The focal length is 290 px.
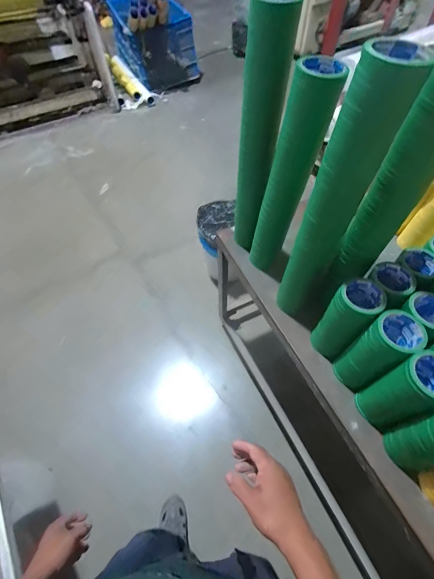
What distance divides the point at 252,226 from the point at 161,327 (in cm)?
104.7

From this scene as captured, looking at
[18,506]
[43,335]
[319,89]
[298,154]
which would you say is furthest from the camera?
[43,335]

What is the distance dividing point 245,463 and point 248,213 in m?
0.679

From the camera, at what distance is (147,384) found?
5.095ft

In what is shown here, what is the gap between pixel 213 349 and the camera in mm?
1646

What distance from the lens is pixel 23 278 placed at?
5.875 ft

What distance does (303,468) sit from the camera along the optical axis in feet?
4.084

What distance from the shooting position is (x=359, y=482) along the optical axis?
1.132 metres

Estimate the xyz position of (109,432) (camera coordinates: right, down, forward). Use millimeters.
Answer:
(-515, 682, 1403)

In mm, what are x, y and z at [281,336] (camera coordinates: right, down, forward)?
(198, 146, 903)

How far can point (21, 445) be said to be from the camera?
1.357 m

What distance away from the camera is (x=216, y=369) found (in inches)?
61.30

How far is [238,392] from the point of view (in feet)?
4.660

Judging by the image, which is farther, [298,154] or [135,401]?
[135,401]

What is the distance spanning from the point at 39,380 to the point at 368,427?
157.9cm

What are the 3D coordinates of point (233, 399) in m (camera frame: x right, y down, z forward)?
(0.080, 0.524, 1.402)

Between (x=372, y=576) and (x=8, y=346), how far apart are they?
193.8 centimetres

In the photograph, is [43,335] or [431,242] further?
[43,335]

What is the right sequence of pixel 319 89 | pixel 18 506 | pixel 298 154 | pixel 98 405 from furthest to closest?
pixel 98 405 → pixel 18 506 → pixel 298 154 → pixel 319 89

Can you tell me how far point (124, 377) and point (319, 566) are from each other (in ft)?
4.654

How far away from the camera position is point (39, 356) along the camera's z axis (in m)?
1.628

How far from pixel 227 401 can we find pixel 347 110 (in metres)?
1.257
